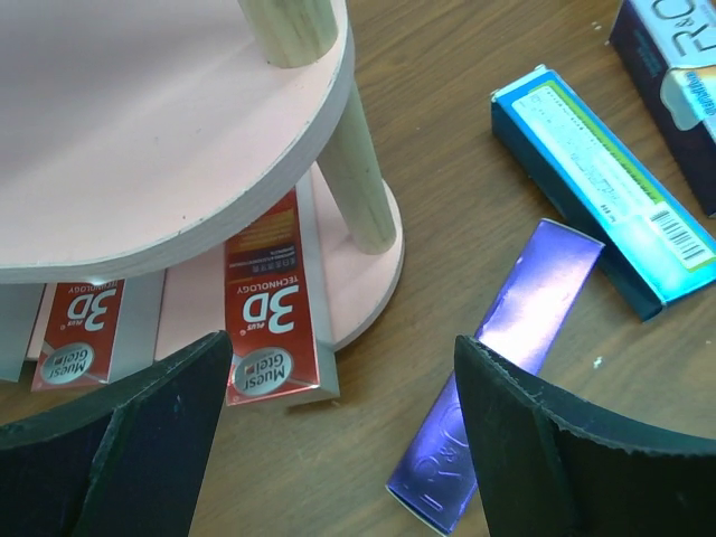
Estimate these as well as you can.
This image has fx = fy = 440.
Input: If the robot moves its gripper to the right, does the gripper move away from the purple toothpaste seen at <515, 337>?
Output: No
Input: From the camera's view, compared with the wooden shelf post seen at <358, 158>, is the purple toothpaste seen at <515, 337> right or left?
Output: Right
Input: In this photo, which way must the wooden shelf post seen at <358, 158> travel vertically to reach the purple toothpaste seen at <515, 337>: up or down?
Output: Down
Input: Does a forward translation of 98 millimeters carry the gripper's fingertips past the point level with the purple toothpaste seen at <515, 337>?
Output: Yes
